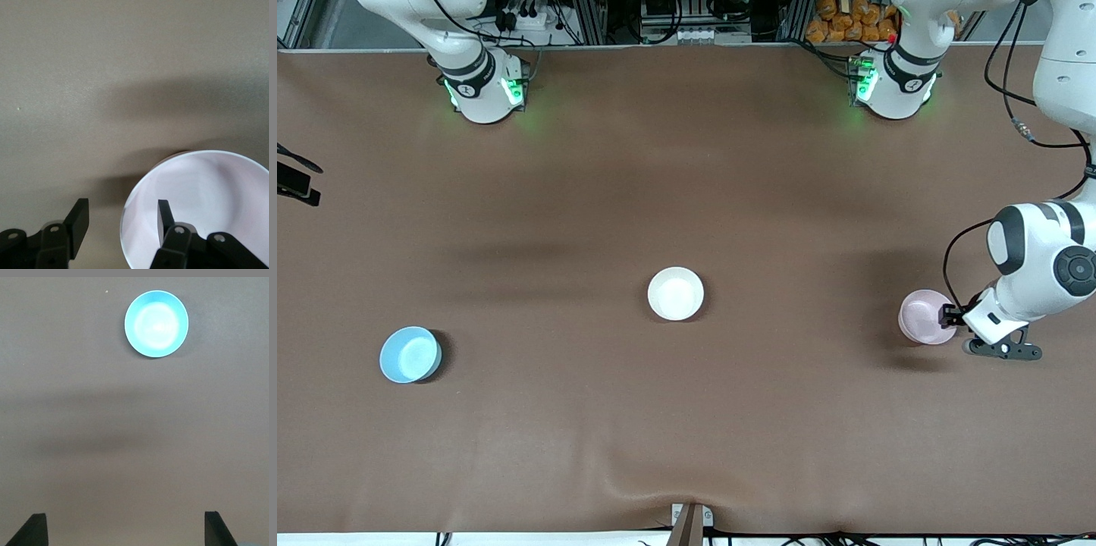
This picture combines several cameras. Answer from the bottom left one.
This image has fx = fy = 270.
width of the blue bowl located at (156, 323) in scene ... 4.9 inches
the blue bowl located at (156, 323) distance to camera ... 21.2 inches
